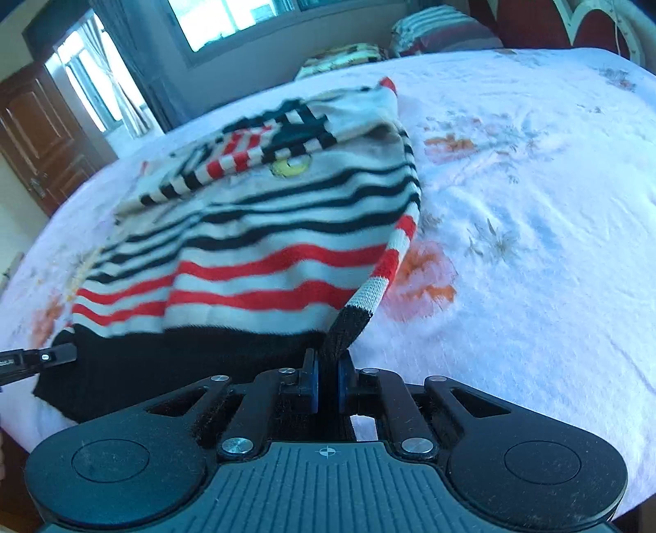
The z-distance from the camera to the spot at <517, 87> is 13.8in.
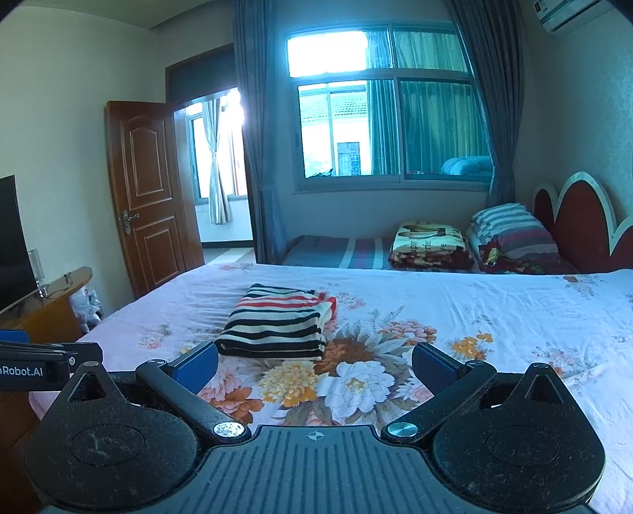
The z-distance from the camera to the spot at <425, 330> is 24.2in.
